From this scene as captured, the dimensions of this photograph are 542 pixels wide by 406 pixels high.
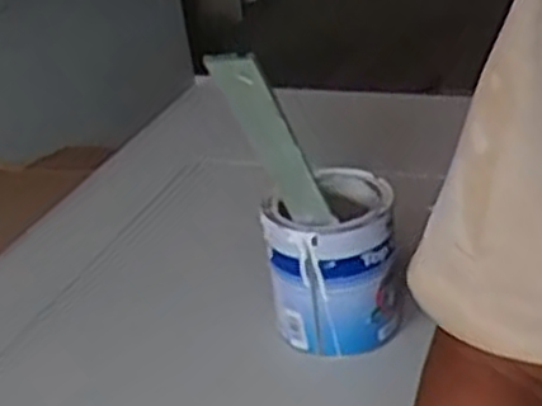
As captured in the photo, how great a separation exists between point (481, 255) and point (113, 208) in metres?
0.690

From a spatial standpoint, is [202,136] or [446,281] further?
[202,136]

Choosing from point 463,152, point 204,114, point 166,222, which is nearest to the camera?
point 463,152

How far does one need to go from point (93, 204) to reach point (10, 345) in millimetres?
230

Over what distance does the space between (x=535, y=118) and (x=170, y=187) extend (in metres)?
0.763

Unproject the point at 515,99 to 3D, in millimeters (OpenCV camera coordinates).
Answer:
(95, -40, 366)

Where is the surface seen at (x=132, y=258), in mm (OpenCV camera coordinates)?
(-147, 59, 1014)

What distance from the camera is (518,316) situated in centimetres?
41.3

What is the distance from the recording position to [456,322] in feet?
1.448

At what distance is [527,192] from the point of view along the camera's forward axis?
1.253ft

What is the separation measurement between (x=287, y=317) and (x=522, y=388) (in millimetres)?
364

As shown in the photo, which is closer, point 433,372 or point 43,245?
point 433,372

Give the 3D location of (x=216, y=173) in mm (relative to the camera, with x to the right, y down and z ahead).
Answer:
(-63, -35, 1109)

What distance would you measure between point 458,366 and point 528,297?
0.081 meters

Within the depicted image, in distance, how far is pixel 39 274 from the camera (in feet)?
3.136

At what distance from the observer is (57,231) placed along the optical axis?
1.021 metres

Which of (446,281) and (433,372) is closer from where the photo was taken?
(446,281)

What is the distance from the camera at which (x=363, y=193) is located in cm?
82.4

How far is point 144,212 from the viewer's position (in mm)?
1053

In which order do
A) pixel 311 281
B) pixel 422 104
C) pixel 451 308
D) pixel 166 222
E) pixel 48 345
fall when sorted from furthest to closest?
pixel 422 104, pixel 166 222, pixel 48 345, pixel 311 281, pixel 451 308

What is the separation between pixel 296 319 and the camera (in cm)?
79.6

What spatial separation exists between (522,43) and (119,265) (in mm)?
706

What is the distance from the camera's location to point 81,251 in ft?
3.242
